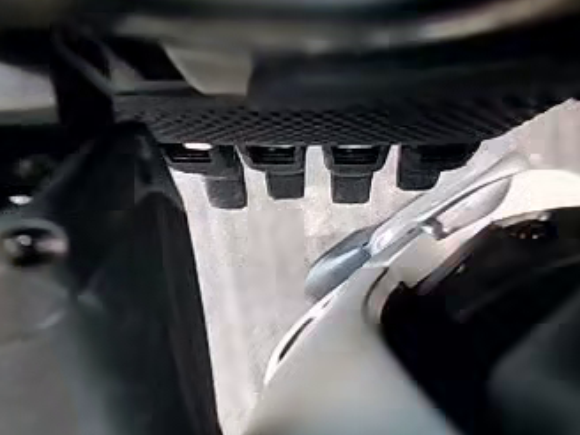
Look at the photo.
1. Is pixel (328, 315) further away from the camera than pixel (147, 87)? (yes/no)
yes
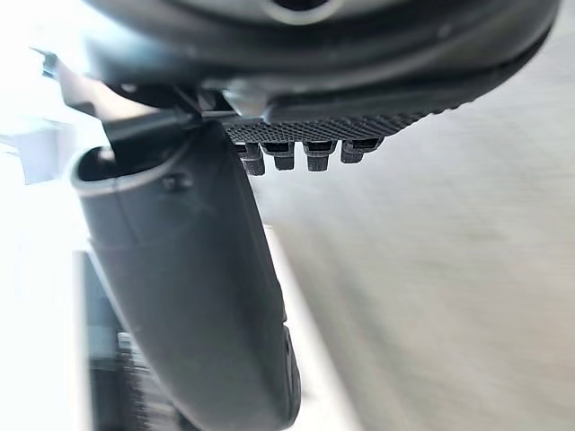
2. Is pixel (420, 172) further away from the camera than pixel (367, 56)? (yes/no)
yes
